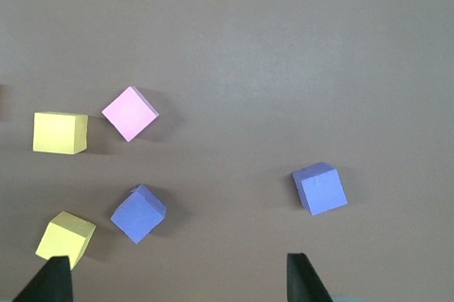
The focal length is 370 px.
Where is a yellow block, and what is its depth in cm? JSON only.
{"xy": [67, 233], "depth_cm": 56.8}
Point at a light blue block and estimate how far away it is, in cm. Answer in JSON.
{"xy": [318, 183], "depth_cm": 56.3}
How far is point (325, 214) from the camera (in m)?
0.628
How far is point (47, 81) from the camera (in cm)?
60.8
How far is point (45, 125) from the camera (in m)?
0.551
